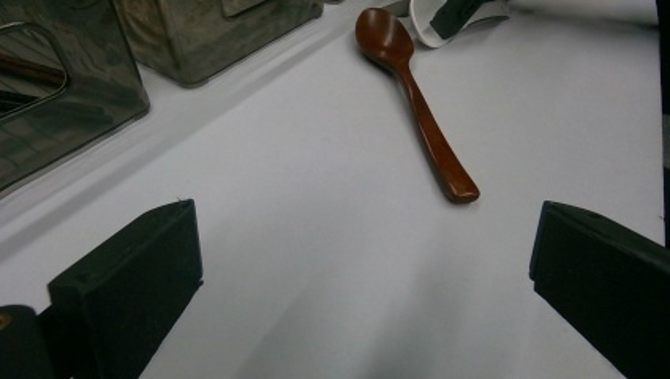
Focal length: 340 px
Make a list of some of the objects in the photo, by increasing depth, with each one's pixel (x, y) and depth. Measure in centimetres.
gray translucent plastic bin: [70, 78]; 15.4 cm
gray translucent plastic bin: [185, 41]; 19.3 cm
brown wooden spoon: [380, 35]; 24.1 cm

